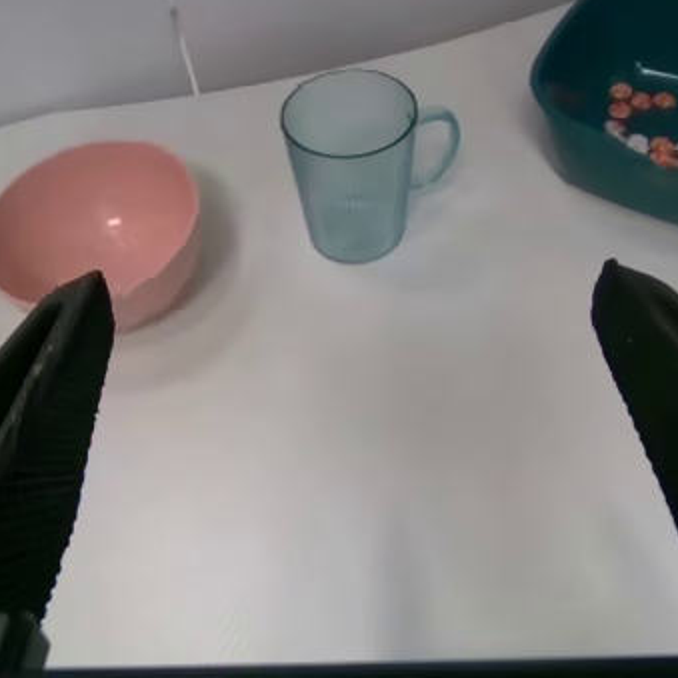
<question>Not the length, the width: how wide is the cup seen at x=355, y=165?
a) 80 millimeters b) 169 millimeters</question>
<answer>a)</answer>
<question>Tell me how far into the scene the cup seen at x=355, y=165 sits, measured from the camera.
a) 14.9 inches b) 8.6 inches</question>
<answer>a)</answer>
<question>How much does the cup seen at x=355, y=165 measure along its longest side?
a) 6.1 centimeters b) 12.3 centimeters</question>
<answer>b)</answer>
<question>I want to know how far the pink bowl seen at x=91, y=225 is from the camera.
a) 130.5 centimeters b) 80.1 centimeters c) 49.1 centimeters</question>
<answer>c)</answer>
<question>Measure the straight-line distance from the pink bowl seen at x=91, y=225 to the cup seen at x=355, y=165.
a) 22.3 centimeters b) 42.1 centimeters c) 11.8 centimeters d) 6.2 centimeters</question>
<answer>a)</answer>
